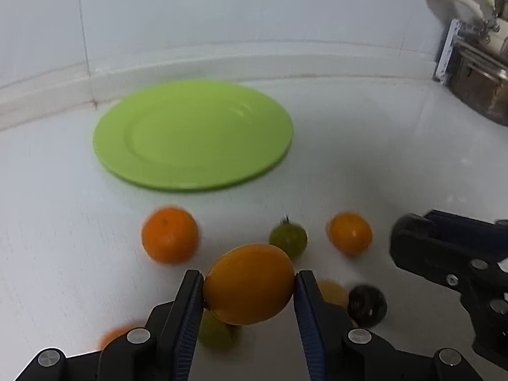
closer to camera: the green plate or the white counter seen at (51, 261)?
the white counter
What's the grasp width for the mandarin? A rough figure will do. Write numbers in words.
four centimetres
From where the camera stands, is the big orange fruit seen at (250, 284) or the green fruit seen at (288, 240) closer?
the big orange fruit
